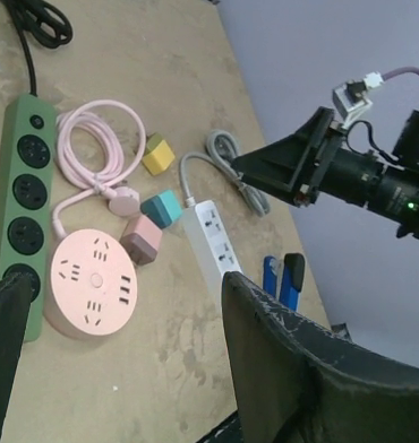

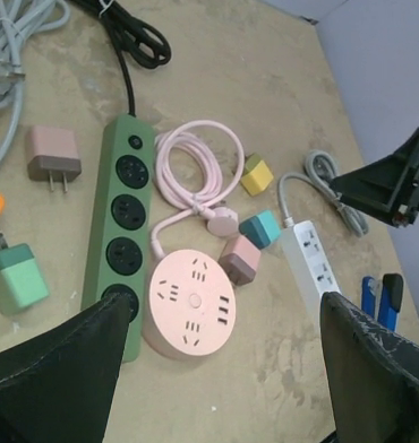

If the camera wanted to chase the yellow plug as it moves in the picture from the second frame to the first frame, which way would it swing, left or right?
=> left
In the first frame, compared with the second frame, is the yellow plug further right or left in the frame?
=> left
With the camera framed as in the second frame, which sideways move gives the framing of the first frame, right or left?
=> right
